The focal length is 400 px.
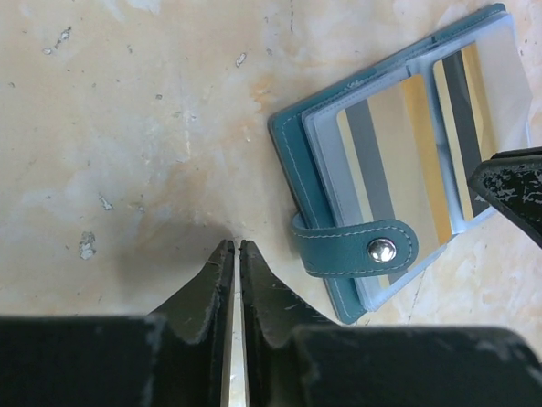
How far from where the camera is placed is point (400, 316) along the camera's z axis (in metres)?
0.212

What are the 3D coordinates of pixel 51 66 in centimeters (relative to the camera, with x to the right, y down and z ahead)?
(-6.6, -4.1, 11.3)

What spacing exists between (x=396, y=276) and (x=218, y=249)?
9.6cm

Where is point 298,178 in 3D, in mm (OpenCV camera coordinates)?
(10, -10, 158)

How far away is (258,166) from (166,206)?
0.130 feet

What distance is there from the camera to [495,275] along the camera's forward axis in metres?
0.255

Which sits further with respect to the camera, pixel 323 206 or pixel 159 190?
pixel 323 206

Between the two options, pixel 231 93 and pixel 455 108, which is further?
pixel 455 108

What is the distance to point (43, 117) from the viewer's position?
0.113 meters

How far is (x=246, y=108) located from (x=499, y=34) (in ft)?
0.479

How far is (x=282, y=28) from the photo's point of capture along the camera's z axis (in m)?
0.154

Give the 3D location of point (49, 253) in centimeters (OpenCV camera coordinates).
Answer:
(-7.0, 1.6, 11.8)

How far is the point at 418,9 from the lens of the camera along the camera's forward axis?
192 millimetres

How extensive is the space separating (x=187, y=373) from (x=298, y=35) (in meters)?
0.145

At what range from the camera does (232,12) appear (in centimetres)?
14.2

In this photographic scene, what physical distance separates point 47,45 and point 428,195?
168mm

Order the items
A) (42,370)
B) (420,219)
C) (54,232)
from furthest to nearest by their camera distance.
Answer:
1. (420,219)
2. (54,232)
3. (42,370)

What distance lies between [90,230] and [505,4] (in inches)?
9.65

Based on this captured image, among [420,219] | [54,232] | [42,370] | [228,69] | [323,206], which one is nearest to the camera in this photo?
[42,370]

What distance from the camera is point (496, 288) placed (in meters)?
0.258

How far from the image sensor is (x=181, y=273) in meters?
0.143

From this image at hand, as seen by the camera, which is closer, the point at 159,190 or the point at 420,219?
the point at 159,190

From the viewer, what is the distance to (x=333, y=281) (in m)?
0.177
